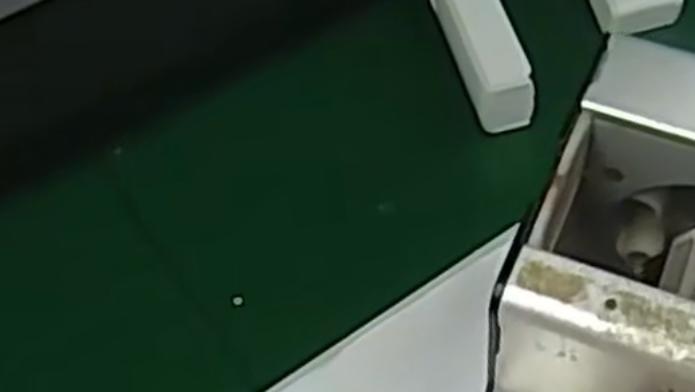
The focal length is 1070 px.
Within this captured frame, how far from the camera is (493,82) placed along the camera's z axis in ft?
1.747

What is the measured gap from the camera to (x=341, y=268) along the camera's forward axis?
0.528 meters

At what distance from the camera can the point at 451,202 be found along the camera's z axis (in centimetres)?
54.1

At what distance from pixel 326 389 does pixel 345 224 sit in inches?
3.91

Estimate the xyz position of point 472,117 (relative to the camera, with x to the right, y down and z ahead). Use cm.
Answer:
(6.6, -4.2, 56.1)

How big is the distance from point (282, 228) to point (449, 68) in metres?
0.135

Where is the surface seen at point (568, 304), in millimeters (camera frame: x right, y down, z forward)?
(67, 33, 320)

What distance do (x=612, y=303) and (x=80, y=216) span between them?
0.476 m

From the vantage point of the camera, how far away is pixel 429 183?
54.6cm

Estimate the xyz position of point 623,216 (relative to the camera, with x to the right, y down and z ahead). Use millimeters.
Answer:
(113, 8, 432)

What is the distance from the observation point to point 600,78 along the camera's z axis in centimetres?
36.8

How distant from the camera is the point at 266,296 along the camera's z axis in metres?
0.519

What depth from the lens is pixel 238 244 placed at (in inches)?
20.63

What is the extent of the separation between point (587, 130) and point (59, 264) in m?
0.452

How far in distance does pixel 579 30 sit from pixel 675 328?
32.6cm

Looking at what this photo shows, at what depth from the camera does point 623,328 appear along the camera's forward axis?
314 millimetres

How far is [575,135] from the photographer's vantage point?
14.27 inches

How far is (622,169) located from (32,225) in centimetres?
44.4
